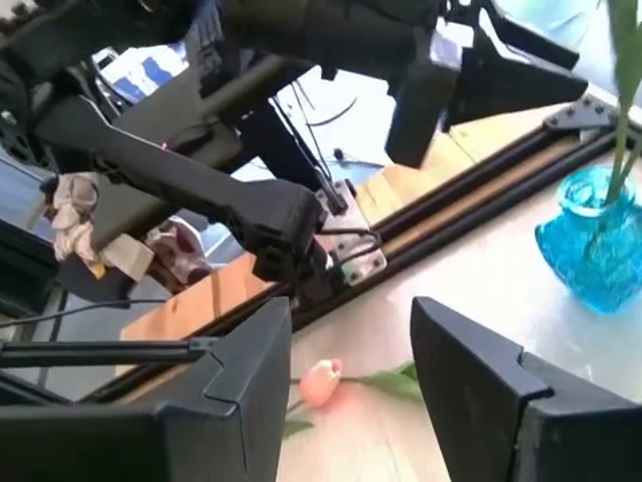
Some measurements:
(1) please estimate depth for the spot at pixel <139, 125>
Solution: 1064 mm
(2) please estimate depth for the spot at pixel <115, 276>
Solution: 1426 mm
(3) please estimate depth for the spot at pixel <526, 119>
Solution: 530 mm
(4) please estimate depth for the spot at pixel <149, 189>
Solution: 429 mm
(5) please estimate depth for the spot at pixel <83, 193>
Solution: 1253 mm
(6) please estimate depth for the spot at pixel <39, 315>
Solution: 2728 mm
